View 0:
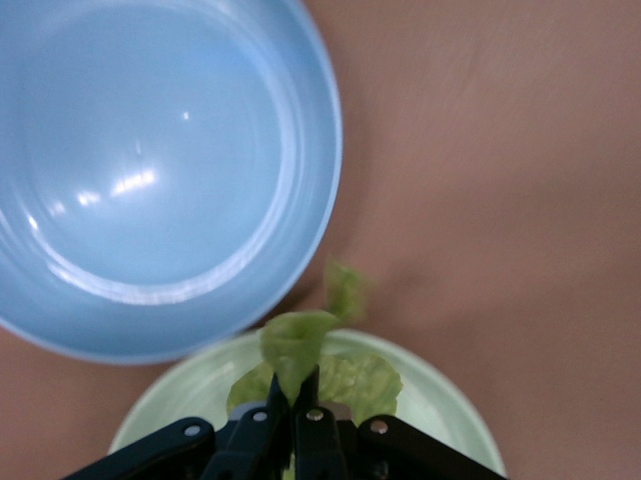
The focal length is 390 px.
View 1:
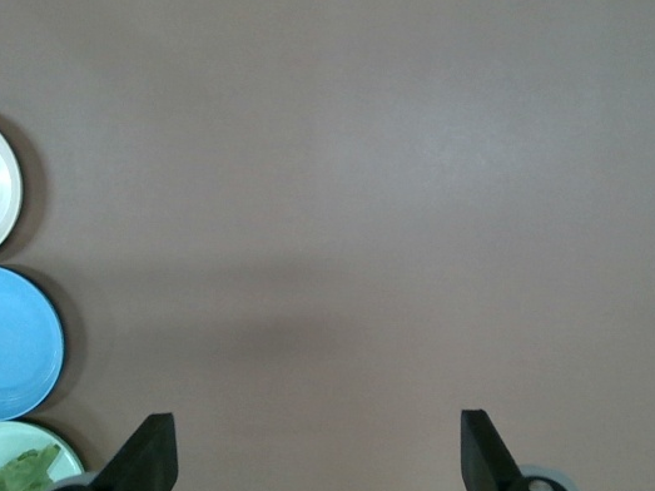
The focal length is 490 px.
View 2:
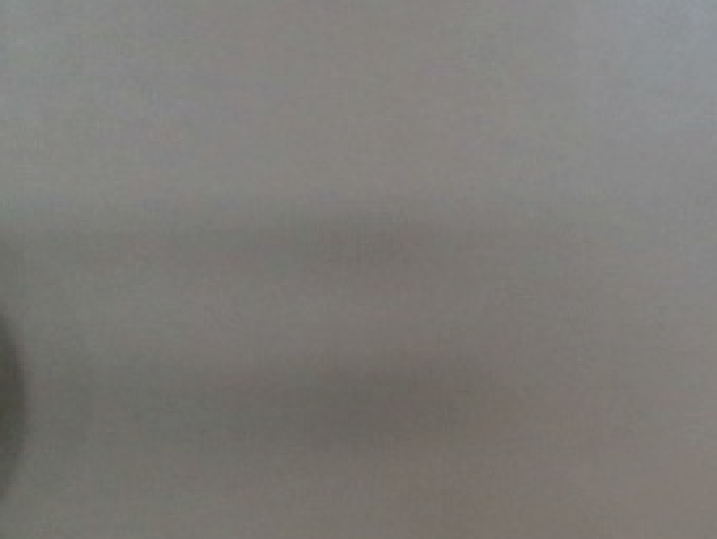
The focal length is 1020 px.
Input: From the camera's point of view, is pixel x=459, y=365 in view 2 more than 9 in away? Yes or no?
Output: yes
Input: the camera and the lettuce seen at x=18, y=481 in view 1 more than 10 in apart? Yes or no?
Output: yes
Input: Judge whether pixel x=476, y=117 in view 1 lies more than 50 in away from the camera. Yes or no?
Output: no
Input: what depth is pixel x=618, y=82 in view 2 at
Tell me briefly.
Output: 20.1 in, roughly.
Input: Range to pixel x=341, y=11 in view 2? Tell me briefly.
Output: Somewhere near 21.1 in.
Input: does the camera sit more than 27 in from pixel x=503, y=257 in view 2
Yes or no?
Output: no
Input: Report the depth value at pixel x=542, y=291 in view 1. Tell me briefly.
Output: It's 23.1 in away.
